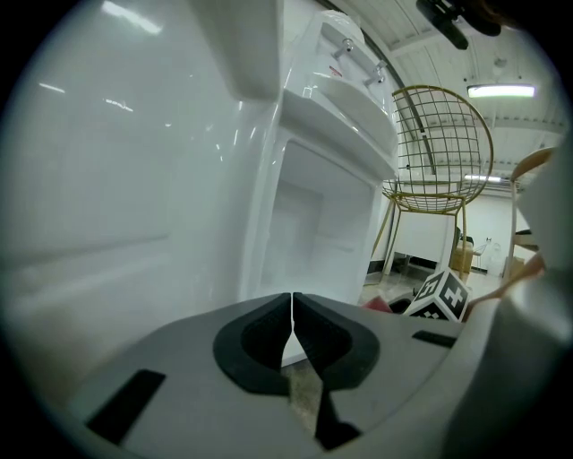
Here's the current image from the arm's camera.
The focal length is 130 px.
Do you think the spot at pixel (206,169) or the spot at pixel (408,248) is closer to the camera? the spot at pixel (206,169)
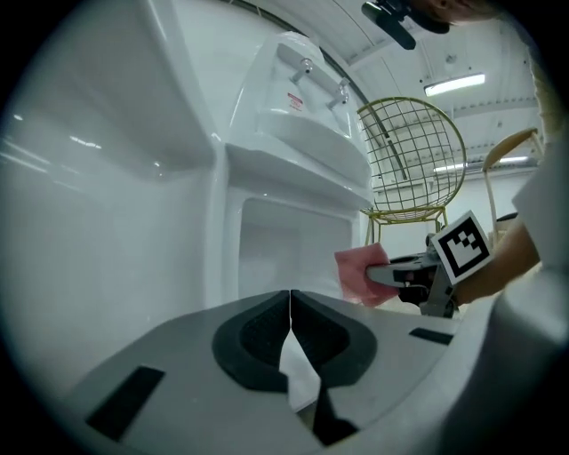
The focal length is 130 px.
Do you think the spot at pixel (171,218) or the spot at pixel (261,203) is closer to the camera? the spot at pixel (171,218)
